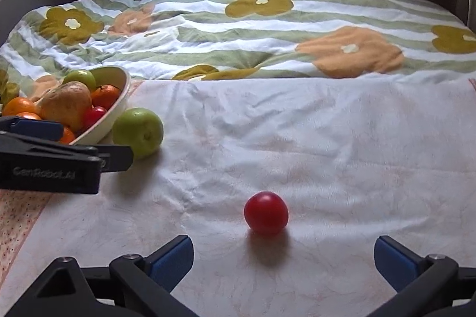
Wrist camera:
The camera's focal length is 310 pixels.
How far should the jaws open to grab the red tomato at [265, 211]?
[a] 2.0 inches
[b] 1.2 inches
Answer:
[b] 1.2 inches
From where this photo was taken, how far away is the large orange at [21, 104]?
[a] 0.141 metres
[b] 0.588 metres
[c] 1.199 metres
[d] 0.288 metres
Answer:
[d] 0.288 metres
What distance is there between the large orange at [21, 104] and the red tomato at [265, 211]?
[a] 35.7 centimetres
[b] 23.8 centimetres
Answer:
[a] 35.7 centimetres
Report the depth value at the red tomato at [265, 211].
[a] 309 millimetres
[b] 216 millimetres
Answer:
[b] 216 millimetres
